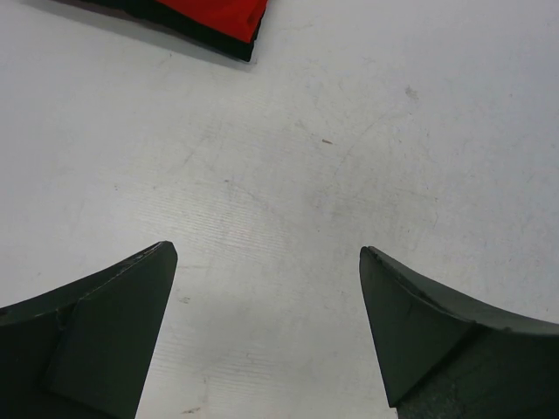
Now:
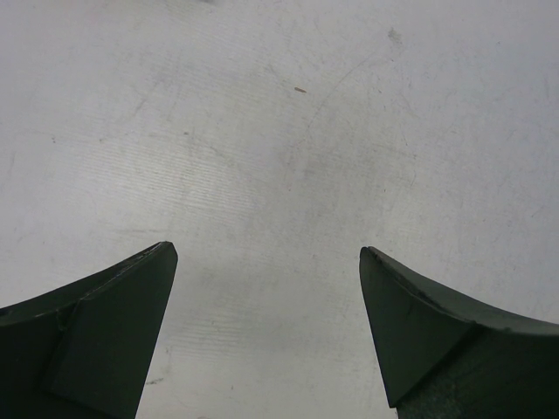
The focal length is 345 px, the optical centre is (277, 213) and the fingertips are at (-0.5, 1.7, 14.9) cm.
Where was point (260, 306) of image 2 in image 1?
[292, 340]
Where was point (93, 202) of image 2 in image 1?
[145, 240]
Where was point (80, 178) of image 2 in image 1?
[136, 220]
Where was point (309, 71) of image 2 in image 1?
[334, 125]
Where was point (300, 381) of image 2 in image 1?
[331, 416]
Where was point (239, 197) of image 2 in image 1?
[273, 237]
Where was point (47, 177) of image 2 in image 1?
[109, 219]
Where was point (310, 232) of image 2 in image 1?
[338, 269]
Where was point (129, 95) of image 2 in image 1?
[179, 149]
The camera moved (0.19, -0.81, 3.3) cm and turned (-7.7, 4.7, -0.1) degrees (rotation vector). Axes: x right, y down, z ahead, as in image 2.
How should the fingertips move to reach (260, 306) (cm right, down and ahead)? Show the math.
Same point in image 1: (292, 340)
Lens distortion: small
Corrected for the turn = (292, 340) rotated by (7.7, -4.7, 0.1) degrees = (263, 290)
Parallax in y = 290 - 306 = -16 px
Pixels from centre = 290 - 213 = 77 px
Depth = (focal length * move down - pixels from centre * move ahead) / parallax = (345 * (-0.81) - 77 * 3.3) / (-16) = (-279.45 - 254.1) / (-16) = -533.55 / (-16) = 33.3 cm
Right of the camera = (x - centre x) * depth / focal length = (260 - 277) * 33.3 / 345 = -1.6 cm
Down from the camera = (y - centre y) * depth / focal length = (306 - 213) * 33.3 / 345 = 9.0 cm
Offset = (right, down, depth) - fingertips = (-1.6, 9.0, 33.3) - (-0.5, 1.7, 14.9) = (-1.1, 7.3, 18.4) cm
Would the fingertips close on that exact spot? no
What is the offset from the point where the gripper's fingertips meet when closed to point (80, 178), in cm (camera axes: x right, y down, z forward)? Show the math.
Same point in image 1: (136, 220)
Lens distortion: small
Corrected for the turn = (136, 220) rotated by (7.7, -4.7, 0.1) degrees = (101, 173)
Parallax in x = 101 - 80 = 21 px
Pixels from centre = 101 - 277 = -176 px
Depth = (focal length * move right - pixels from centre * move ahead) / parallax = (345 * 0.19 - (-176) * 3.3) / 21 = (65.55 - (-580.8)) / 21 = 646.35 / 21 = 30.8 cm
Right of the camera ~ -17.8 cm
Down from the camera ~ -3.2 cm
Offset = (right, down, depth) - fingertips = (-17.8, -3.2, 30.8) - (-0.5, 1.7, 14.9) = (-17.3, -4.9, 15.9) cm
Would the fingertips close on that exact spot? no
